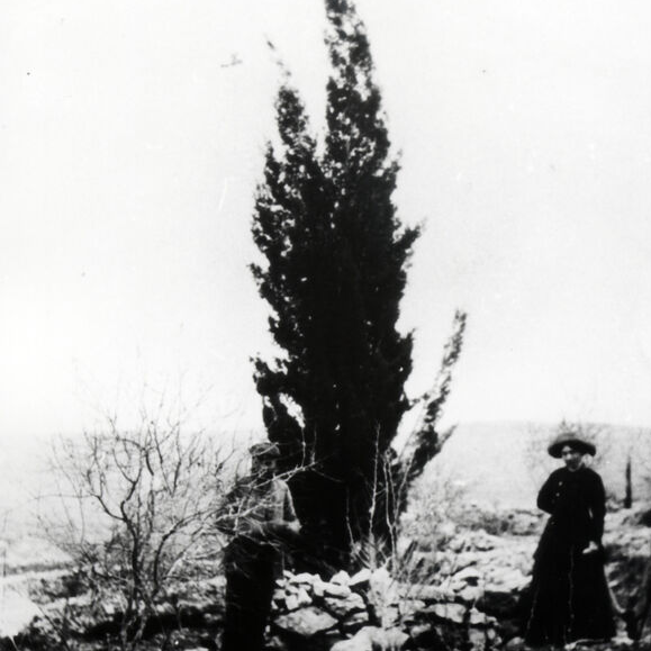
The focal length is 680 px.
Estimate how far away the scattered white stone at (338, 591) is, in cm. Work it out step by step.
Edge pixels: (322, 590), (353, 594)
Actual size ≈ 28.7 cm
Size in the image = √((353 − 322)² + (594 − 590)²) = 31 px
Distance = focal length × actual size ÷ size in the image = 680 × 28.7 ÷ 31 = 629.5 cm
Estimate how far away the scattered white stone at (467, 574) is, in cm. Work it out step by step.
Edge pixels: (451, 578), (480, 577)
Actual size ≈ 25.9 cm
Size in the image = √((480 − 451)² + (578 − 577)²) = 29 px
Distance = focal length × actual size ÷ size in the image = 680 × 25.9 ÷ 29 = 607.3 cm
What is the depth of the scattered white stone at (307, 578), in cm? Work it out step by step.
Edge pixels: (289, 577), (321, 581)
Actual size ≈ 30.4 cm
Size in the image = √((321 − 289)² + (581 − 577)²) = 32 px
Distance = focal length × actual size ÷ size in the image = 680 × 30.4 ÷ 32 = 646.0 cm
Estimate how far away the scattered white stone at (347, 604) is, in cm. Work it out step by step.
Edge pixels: (326, 608), (363, 601)
Actual size ≈ 33.7 cm
Size in the image = √((363 − 326)² + (608 − 601)²) = 38 px
Distance = focal length × actual size ÷ size in the image = 680 × 33.7 ÷ 38 = 603.1 cm
